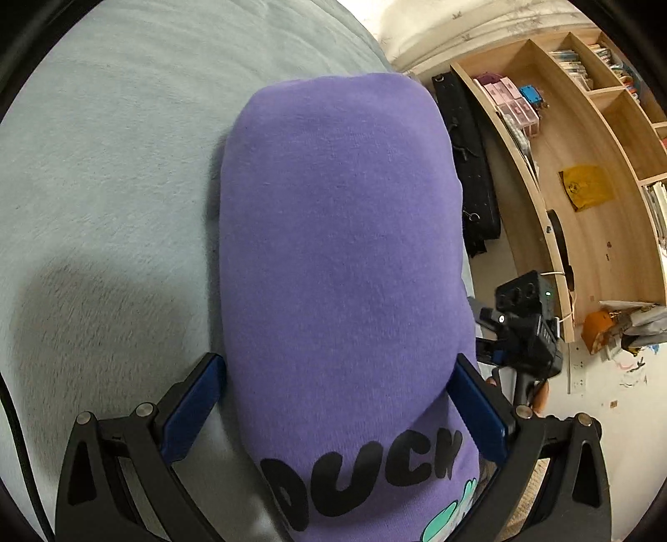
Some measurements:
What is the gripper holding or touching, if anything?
The folded purple fabric
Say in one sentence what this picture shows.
A two-fingered black gripper is positioned around a folded purple piece of fabric with black lettering, lying on a pale grey-green surface.
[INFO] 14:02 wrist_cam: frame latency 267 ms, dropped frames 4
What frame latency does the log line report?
267 ms
Can you tell how far the folded purple sweatshirt located at 337,250 is from the camera?
Around 9.1 cm.
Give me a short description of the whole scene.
A bundle of purple fabric printed with black letters and a bit of mint green lies on a soft, pale grey-green surface, with a black gripper's blue-padded jaws on either side of it. At the upper right is a light wooden shelf unit holding assorted small items, including something yellow. A black device on a mount stands in front of the shelves, and a white wall is visible behind.
